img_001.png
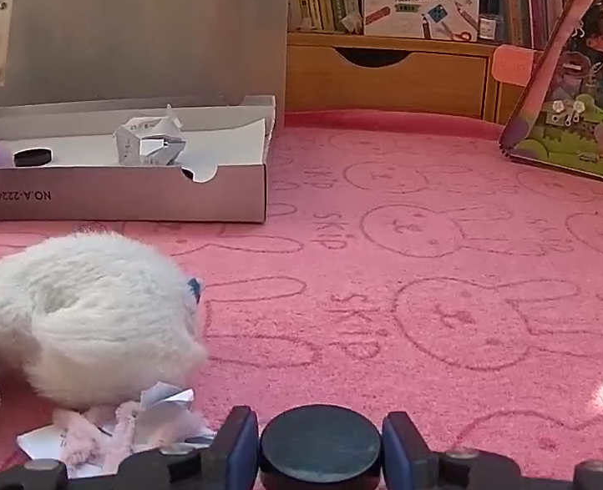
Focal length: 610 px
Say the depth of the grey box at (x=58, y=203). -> ~350 millimetres
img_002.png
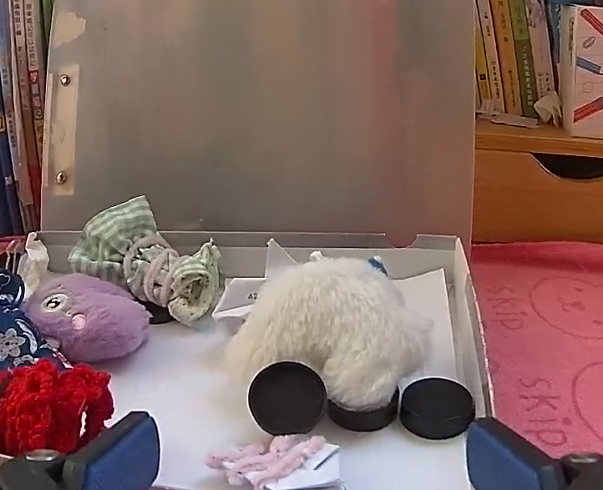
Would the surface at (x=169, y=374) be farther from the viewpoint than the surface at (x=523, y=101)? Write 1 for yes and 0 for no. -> 0
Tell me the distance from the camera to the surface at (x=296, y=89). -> ~414 millimetres
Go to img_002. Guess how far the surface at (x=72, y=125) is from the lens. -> ~439 millimetres
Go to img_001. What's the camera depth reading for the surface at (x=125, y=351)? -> ~183 millimetres
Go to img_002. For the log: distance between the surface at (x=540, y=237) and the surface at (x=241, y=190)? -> ~216 millimetres
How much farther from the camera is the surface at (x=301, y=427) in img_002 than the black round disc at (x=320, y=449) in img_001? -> 125 millimetres
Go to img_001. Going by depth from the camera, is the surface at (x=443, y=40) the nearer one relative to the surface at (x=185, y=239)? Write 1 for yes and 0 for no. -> 0
